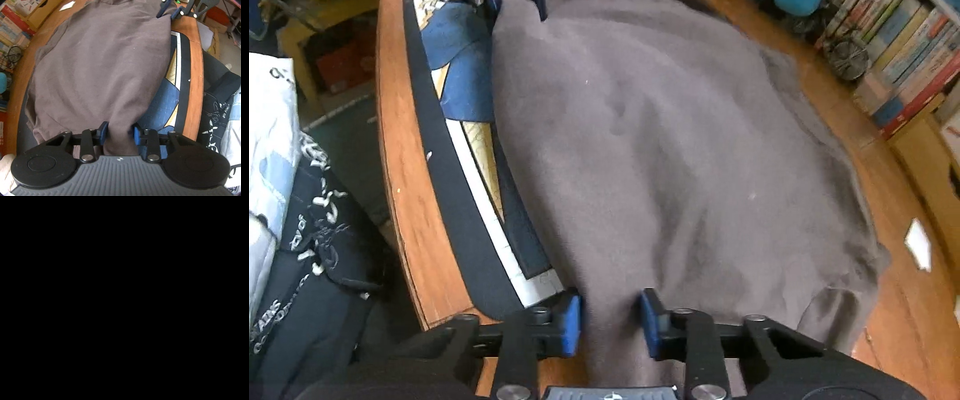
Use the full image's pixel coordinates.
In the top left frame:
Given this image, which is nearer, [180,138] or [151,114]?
[180,138]

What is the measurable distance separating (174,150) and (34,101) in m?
0.260

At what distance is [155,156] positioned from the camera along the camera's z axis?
5.8 centimetres

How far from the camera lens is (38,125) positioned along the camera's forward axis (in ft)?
0.534

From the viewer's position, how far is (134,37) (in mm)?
169

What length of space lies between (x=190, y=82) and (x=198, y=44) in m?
0.089

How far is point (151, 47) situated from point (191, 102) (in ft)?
0.336

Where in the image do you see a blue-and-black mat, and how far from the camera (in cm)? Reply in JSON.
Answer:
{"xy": [162, 99], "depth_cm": 15.2}

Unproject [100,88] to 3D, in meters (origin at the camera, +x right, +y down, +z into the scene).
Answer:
(-0.028, -0.010, 0.156)

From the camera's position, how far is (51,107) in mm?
168

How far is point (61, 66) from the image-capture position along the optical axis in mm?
186

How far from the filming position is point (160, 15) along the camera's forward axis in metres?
0.173

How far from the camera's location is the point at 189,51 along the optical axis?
6.34 inches

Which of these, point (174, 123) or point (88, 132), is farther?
point (174, 123)

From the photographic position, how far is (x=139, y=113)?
12.8 cm

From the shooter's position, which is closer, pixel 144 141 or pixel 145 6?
pixel 144 141

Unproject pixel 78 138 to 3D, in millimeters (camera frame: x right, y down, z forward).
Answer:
(-37, 36, 87)
